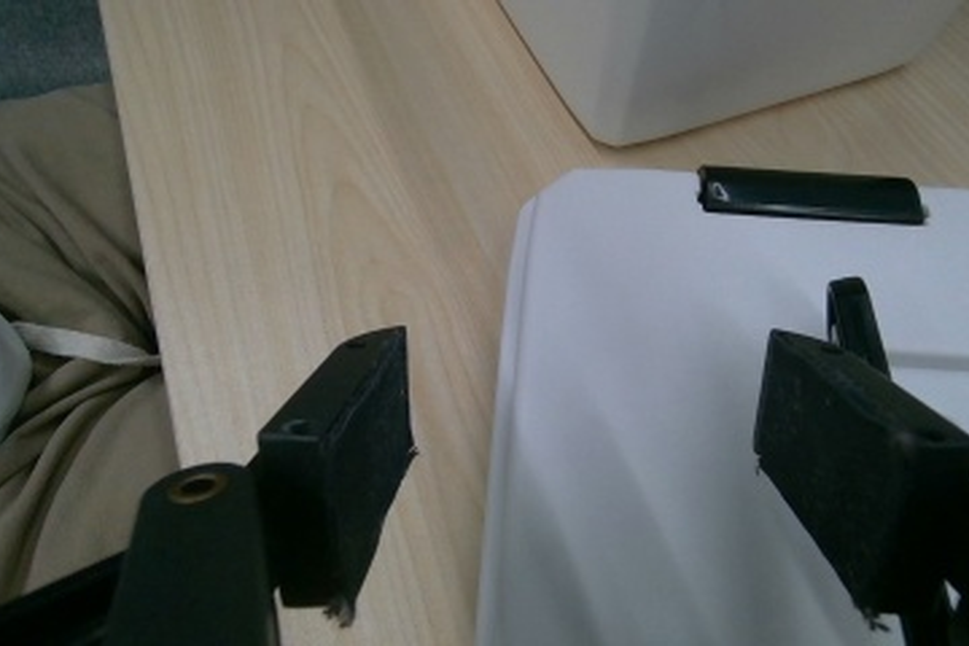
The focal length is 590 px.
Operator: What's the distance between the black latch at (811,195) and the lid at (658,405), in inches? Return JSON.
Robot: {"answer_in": 3.4}
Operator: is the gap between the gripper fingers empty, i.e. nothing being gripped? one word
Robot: Yes
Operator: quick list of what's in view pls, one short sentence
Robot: A white lid-like panel with a black clip, part of a pale container, a wooden table, tan fabric with a light cord, and black gripper fingers.
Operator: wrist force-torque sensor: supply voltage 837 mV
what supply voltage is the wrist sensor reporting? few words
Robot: 837 mV
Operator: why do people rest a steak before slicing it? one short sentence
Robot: Resting helps the meat hold on to its juices when it's cut.
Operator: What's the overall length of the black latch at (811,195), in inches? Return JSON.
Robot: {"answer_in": 2.7}
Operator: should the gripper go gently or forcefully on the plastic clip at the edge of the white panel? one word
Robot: Gently
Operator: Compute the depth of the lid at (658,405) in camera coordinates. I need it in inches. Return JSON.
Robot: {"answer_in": 5.8}
